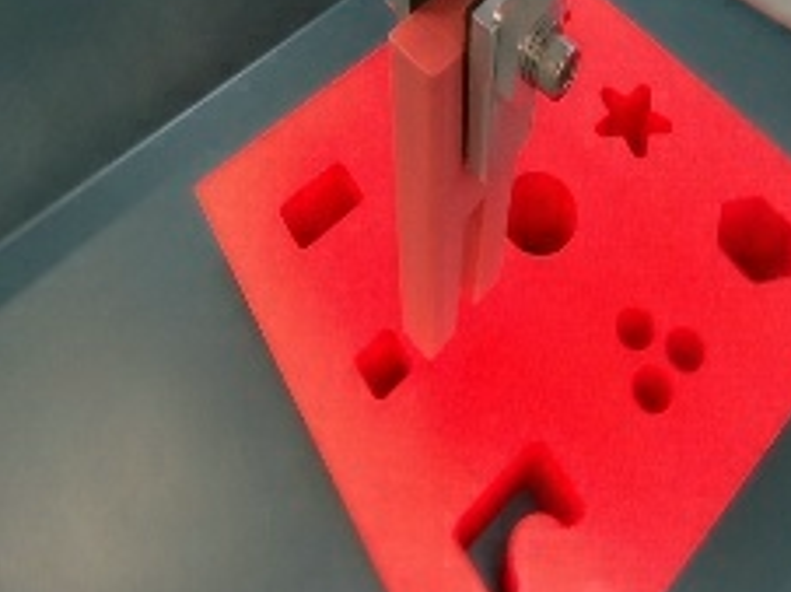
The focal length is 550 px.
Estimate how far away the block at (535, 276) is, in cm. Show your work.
Actual size ≈ 22.6 cm
Edges: (343, 497), (703, 86)
Size in pixels = √((703 − 343)² + (497 − 86)²) = 546 px
Depth = focal length × actual size / size in pixels = 550 × 22.6 / 546 = 22.8 cm
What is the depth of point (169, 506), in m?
0.250
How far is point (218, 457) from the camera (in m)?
0.258
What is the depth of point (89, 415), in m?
0.270
